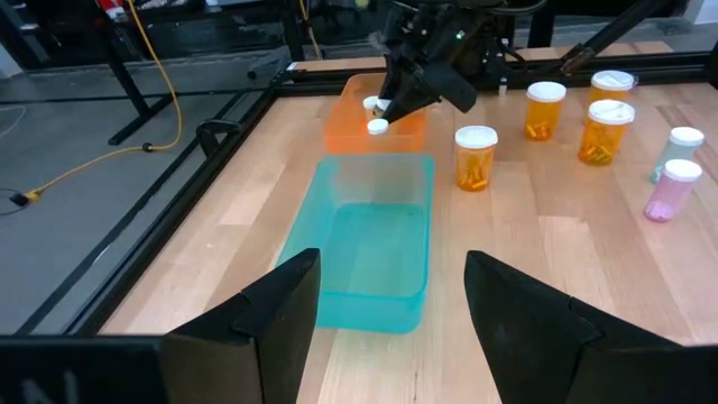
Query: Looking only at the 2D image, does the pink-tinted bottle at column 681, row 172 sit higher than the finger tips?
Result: Yes.
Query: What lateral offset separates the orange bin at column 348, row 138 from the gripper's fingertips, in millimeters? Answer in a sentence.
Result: Centering the tool tip on the orange bin at column 348, row 138 calls for a sideways translation of 29 mm left.
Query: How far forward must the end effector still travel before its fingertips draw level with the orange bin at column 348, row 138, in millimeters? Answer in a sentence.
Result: To be level with the orange bin at column 348, row 138, the gripper must still advance 353 mm.
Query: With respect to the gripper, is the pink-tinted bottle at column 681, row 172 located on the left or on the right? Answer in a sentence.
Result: Relative to the end effector, the pink-tinted bottle at column 681, row 172 falls on the right.
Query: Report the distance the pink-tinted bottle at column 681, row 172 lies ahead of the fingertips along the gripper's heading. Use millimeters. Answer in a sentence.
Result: To be level with the pink-tinted bottle at column 681, row 172, the gripper must still advance 225 mm.
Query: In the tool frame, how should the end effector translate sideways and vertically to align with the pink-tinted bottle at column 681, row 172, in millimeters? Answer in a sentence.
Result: To line the gripper up with the pink-tinted bottle at column 681, row 172 in its own frame, it should move 282 mm right and 28 mm down.
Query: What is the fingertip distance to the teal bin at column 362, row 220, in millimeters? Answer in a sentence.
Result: The distance from the fingertips to the teal bin at column 362, row 220 is 317 mm.
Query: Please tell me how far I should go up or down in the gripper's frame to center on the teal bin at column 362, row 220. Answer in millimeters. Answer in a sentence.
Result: The TCP, moving up or down in the gripper's frame to center on the teal bin at column 362, row 220, needs to go 106 mm down.
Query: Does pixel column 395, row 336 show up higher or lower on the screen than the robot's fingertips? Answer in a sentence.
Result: In the image, pixel column 395, row 336 appears lower than the robot's fingertips.
